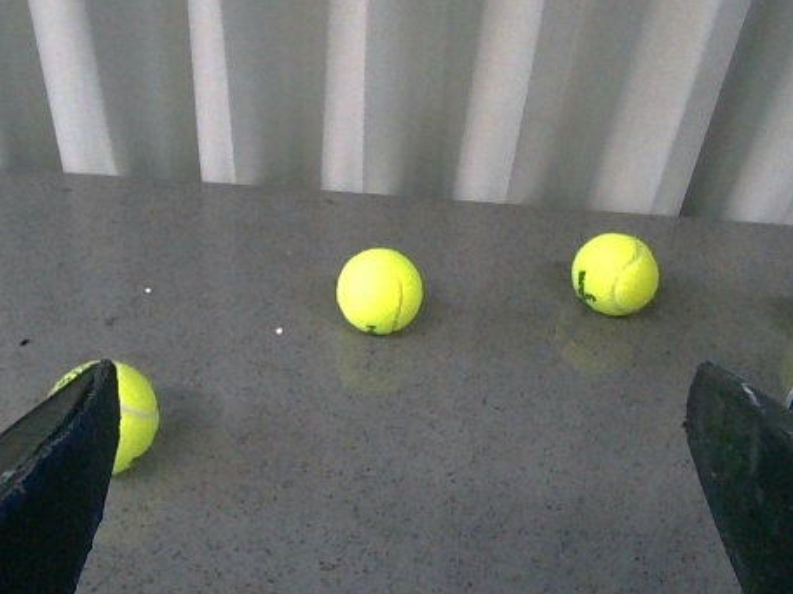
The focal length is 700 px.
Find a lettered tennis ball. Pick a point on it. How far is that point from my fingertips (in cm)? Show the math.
Where the fingertips would meet: at (394, 392), depth ≈ 10.2 cm
Lettered tennis ball: at (616, 270), depth ≈ 56.9 cm
Forward = object depth - fingertip depth = 56.9 - 10.2 = 46.7 cm
Right of the fingertips ≈ 22.3 cm
Down from the fingertips ≈ -0.1 cm
Straight-line distance = √(forward² + right² + down²) = √(46.7² + 22.3² + (-0.1)²) = 51.8 cm
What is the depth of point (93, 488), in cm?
9.1
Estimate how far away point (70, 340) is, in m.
0.535
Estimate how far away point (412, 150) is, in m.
0.743
